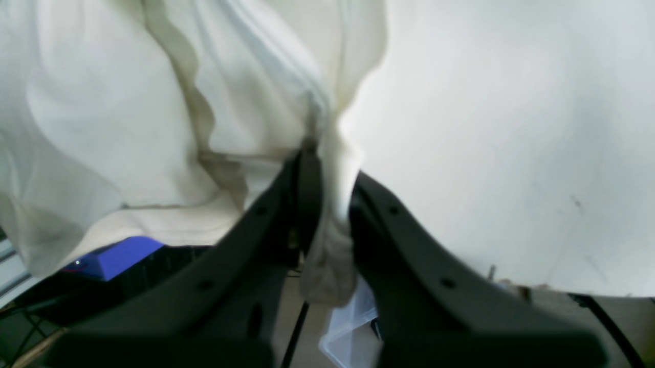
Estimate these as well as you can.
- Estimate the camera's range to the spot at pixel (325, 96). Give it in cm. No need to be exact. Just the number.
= 11
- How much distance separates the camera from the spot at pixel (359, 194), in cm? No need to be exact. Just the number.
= 9
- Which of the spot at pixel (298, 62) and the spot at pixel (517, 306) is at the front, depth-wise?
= spot at pixel (517, 306)
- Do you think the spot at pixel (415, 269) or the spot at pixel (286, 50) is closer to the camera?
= spot at pixel (415, 269)
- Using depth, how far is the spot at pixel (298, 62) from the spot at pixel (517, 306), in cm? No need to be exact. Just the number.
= 10
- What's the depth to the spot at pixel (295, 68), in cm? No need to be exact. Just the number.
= 11
